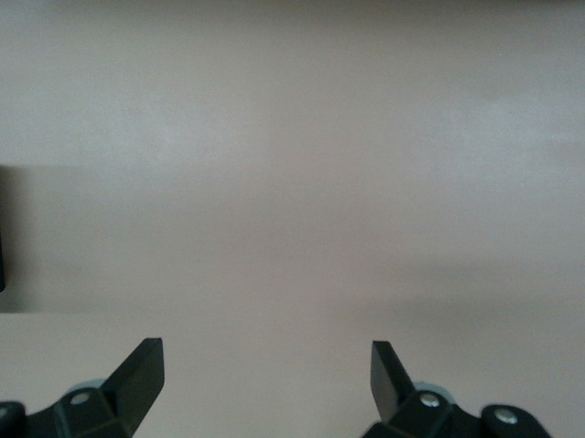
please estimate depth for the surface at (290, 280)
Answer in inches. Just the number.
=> 23.5
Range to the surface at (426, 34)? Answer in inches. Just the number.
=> 21.7
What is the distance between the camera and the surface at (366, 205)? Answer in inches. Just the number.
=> 22.9
